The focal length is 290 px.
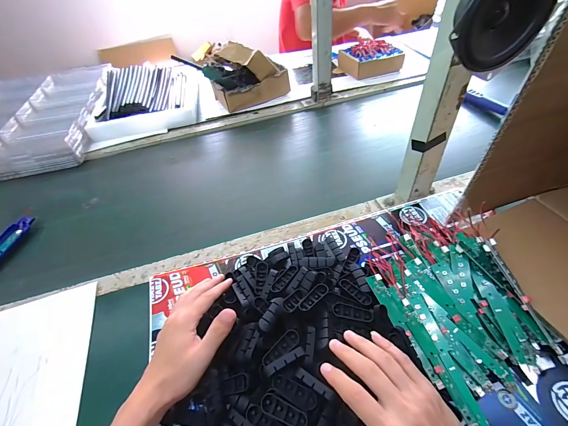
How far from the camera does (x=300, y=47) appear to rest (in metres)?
1.195

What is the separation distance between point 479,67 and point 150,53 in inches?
92.77

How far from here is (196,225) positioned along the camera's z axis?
0.786 metres

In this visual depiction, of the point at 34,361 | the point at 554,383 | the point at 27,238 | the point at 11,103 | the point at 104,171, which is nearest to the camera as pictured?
the point at 554,383

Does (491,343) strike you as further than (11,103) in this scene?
No

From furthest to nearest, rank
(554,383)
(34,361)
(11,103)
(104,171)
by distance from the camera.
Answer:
(11,103) > (104,171) > (34,361) > (554,383)

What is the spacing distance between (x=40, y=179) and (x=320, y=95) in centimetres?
77.4

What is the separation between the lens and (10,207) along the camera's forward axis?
732 mm

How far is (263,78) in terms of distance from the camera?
0.815 m

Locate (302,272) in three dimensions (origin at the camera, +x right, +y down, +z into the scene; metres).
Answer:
(0.025, 0.082, 0.394)

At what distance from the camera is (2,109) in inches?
39.90

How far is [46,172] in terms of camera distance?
730mm

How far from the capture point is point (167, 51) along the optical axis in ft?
7.059

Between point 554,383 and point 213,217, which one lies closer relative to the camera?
point 554,383

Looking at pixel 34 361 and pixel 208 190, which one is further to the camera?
pixel 208 190

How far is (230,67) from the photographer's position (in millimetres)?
911

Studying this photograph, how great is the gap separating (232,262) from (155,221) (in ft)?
1.113

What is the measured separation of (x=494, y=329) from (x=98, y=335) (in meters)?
0.520

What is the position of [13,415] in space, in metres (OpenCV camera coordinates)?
(-0.331, 0.248, 0.351)

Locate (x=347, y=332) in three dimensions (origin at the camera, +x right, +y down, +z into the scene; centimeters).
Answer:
(7.3, 13.8, 33.1)

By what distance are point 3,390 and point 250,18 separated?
2.629 m

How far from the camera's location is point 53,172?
0.736m

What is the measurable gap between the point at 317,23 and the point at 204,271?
2.089 feet
